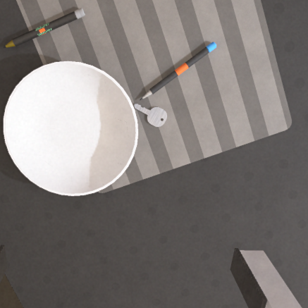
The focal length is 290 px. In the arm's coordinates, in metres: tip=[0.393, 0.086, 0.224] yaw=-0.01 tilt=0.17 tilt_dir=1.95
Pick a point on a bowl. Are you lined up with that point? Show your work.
Bowl: at (70, 128)
Where the gripper would land: (130, 145)
Error right in the image ≈ -0.085 m
Error up in the image ≈ 0.016 m
Image right, in the arm's axes = (cos(yaw), sin(yaw)) = (cos(-0.01), sin(-0.01)) = (1.000, -0.010)
Image up, in the arm's axes = (-sin(yaw), cos(yaw)) = (0.010, 1.000)
Move = error right * image right + error up * image up = -0.085 * (1.000, -0.010) + 0.016 * (0.010, 1.000) = (-0.085, 0.017) m
New position = tip + move = (0.393, 0.086) + (-0.085, 0.017) = (0.308, 0.103) m
Length of the move = sqrt((-0.085)^2 + 0.017^2) = 0.087 m
Lined up (within 0.02 m)? 0.087 >= 0.02, so no
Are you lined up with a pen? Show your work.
Pen: at (180, 70)
Where the gripper would land: (130, 145)
Error right in the image ≈ 0.063 m
Error up in the image ≈ 0.101 m
Image right, in the arm's axes = (cos(yaw), sin(yaw)) = (cos(-0.01), sin(-0.01)) = (1.000, -0.010)
Image up, in the arm's axes = (-sin(yaw), cos(yaw)) = (0.010, 1.000)
Move = error right * image right + error up * image up = 0.063 * (1.000, -0.010) + 0.101 * (0.010, 1.000) = (0.064, 0.100) m
New position = tip + move = (0.393, 0.086) + (0.064, 0.100) = (0.457, 0.186) m
Length of the move = sqrt(0.064^2 + 0.100^2) = 0.119 m
Lined up (within 0.02 m)? 0.119 >= 0.02, so no
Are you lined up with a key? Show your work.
Key: at (154, 115)
Where the gripper would land: (130, 145)
Error right in the image ≈ 0.032 m
Error up in the image ≈ 0.039 m
Image right, in the arm's axes = (cos(yaw), sin(yaw)) = (cos(-0.01), sin(-0.01)) = (1.000, -0.010)
Image up, in the arm's axes = (-sin(yaw), cos(yaw)) = (0.010, 1.000)
Move = error right * image right + error up * image up = 0.032 * (1.000, -0.010) + 0.039 * (0.010, 1.000) = (0.032, 0.039) m
New position = tip + move = (0.393, 0.086) + (0.032, 0.039) = (0.425, 0.125) m
Length of the move = sqrt(0.032^2 + 0.039^2) = 0.050 m
Lined up (within 0.02 m)? 0.050 >= 0.02, so no
